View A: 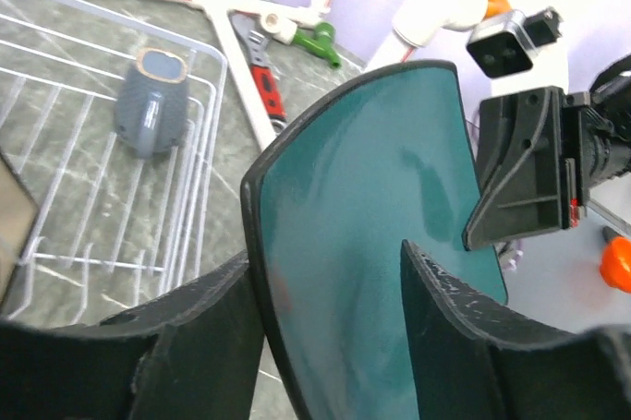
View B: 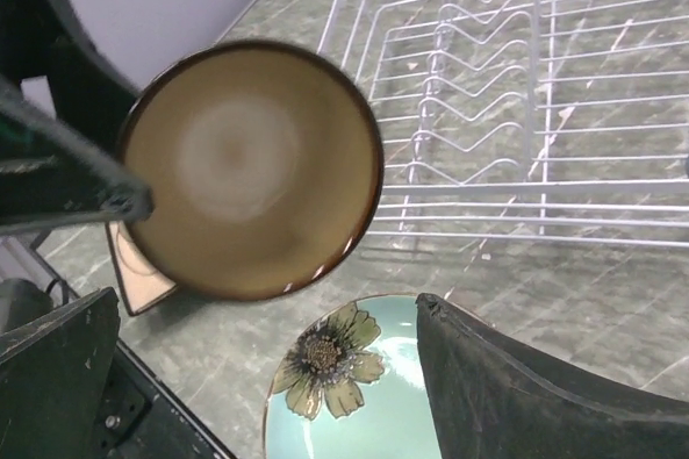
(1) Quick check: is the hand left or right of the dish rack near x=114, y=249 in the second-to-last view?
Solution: Right
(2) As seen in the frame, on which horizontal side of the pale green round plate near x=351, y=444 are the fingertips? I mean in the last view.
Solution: Left
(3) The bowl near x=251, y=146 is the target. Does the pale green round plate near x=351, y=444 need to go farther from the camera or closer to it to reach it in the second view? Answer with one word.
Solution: Closer
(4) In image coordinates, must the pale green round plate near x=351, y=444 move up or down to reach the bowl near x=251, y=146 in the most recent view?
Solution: Up
